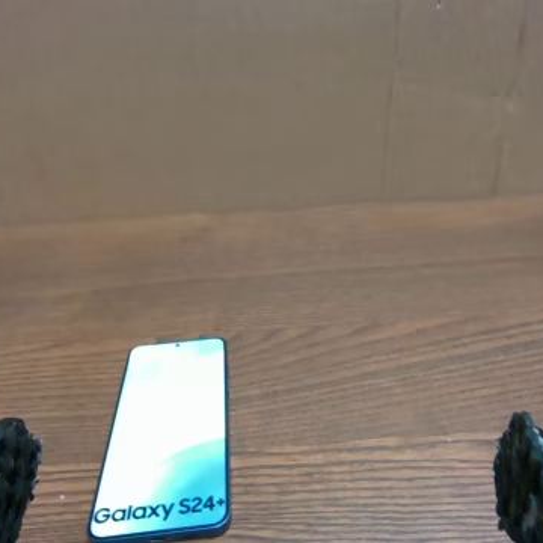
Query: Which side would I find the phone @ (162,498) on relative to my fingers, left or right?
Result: Left for the phone @ (162,498).
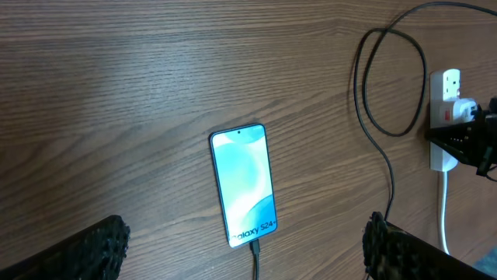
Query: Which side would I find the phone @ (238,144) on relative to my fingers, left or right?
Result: Left for the phone @ (238,144).
